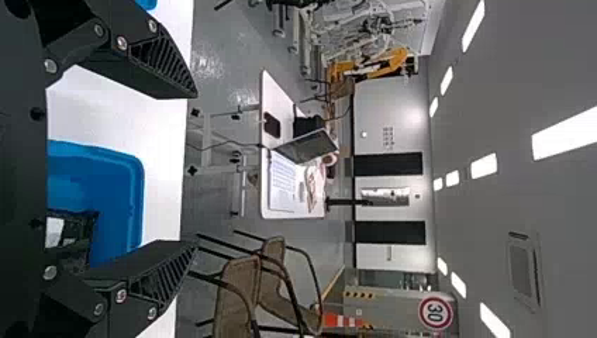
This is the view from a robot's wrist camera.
Q: does the spot at column 431, row 196 sit further than 10 feet away from the lens
Return a boolean.
A: True
Q: does the spot at column 386, row 68 sit further than 30 feet away from the lens
Return a boolean.
A: False
Q: does the spot at column 363, row 124 sit further than 39 feet away from the lens
Return a boolean.
A: False
Q: does the spot at column 144, row 161 sit further than 0.87 feet away from the lens
Return a boolean.
A: True
Q: does the spot at column 393, row 152 sit further than 10 feet away from the lens
Return a boolean.
A: True
Q: does the spot at column 413, row 309 sit further than 10 feet away from the lens
Return a boolean.
A: True
Q: How far back from the lens is the spot at column 573, row 255?
A: 7.9 feet.
